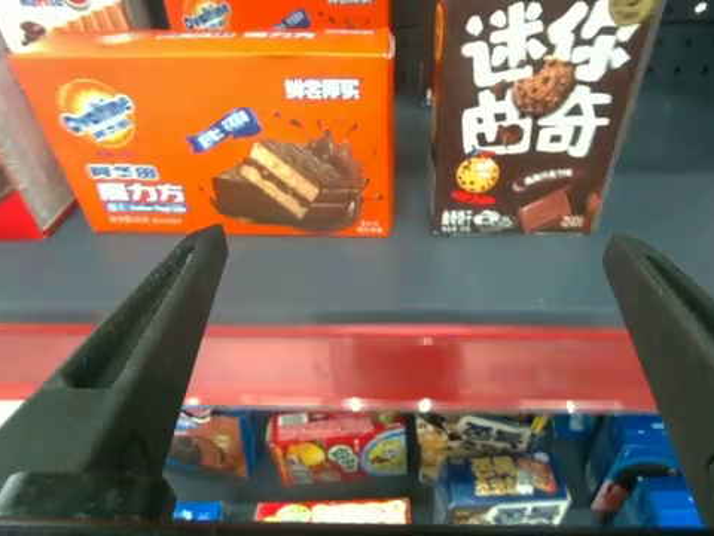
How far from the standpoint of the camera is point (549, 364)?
0.221 m

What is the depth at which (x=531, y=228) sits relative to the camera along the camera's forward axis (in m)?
0.264

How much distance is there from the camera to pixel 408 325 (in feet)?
0.758

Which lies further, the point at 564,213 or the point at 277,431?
the point at 277,431

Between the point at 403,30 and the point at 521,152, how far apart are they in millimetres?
212

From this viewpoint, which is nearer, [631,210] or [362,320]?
[362,320]

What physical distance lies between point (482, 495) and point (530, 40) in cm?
36.4

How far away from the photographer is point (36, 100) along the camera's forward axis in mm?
240

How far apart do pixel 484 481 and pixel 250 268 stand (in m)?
0.304

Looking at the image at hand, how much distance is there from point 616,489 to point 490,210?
1.376 ft

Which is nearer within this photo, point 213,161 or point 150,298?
point 150,298

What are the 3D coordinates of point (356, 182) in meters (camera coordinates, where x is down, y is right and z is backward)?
(-0.044, -0.001, -0.248)

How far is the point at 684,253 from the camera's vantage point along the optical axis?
0.841 ft

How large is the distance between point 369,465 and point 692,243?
1.434ft

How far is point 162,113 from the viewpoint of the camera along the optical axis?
23.6 centimetres

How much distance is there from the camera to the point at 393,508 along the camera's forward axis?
47.5 cm

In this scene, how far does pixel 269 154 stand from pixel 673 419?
0.203 m

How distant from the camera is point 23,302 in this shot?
0.243 metres

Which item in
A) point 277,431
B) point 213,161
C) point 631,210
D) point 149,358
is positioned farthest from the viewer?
point 277,431

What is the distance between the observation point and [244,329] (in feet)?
0.755

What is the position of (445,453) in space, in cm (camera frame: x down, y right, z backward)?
(20.4, 9.7, -52.5)

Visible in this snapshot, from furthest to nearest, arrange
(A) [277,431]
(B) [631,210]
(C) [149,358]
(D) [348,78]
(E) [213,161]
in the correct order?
(A) [277,431] > (B) [631,210] > (E) [213,161] > (D) [348,78] > (C) [149,358]

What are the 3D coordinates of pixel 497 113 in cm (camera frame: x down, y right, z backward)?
(-7.2, 6.5, -22.4)
